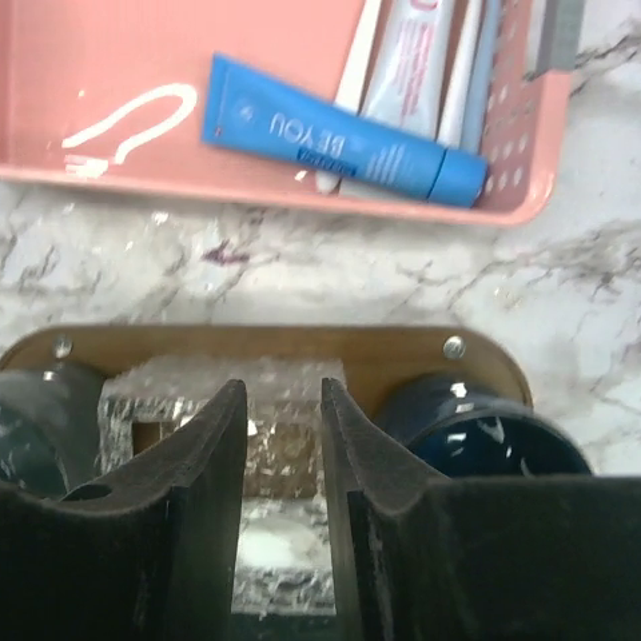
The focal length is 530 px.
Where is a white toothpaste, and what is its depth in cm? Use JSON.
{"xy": [405, 86], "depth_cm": 27.3}
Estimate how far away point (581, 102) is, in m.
0.292
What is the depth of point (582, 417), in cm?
31.6
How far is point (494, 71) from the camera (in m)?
0.271
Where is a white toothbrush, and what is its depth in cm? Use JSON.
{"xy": [349, 94], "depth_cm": 28.5}
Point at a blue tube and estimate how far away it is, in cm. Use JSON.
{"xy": [257, 114], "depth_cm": 27.0}
